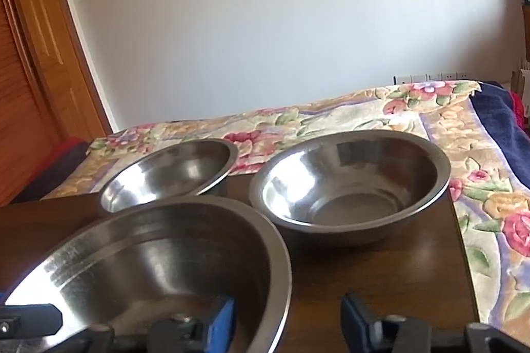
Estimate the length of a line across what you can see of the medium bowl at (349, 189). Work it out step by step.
Real span ≈ 12.5 cm
Edges: (249, 193), (447, 183)
Span in the image = √((447 − 249)² + (193 − 183)²) = 198 px
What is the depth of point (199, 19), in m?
1.82
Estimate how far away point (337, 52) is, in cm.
182.4
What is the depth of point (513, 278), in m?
0.49
